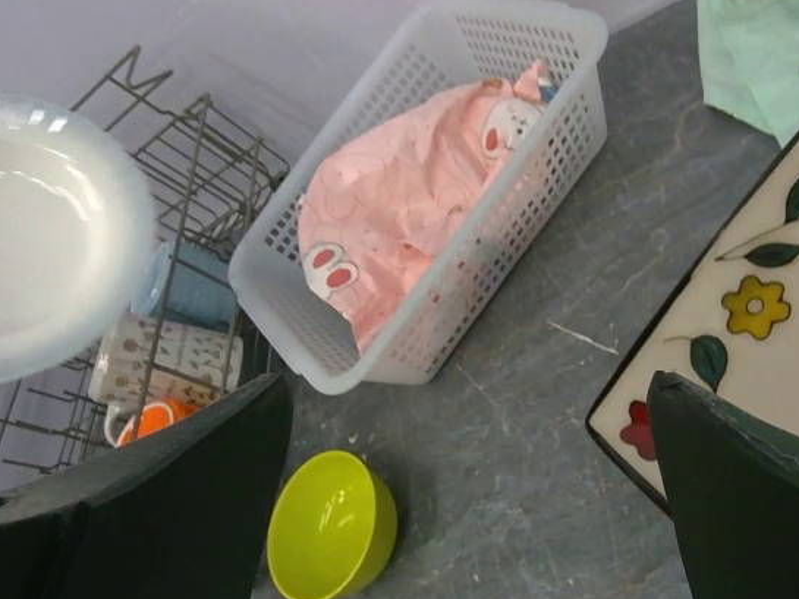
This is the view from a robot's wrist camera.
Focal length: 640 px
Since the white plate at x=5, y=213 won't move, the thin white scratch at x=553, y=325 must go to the left in the image to meet it.
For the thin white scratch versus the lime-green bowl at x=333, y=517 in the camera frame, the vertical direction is up.
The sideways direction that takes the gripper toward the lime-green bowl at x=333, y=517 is left.
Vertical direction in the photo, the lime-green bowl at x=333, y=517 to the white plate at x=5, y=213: up.
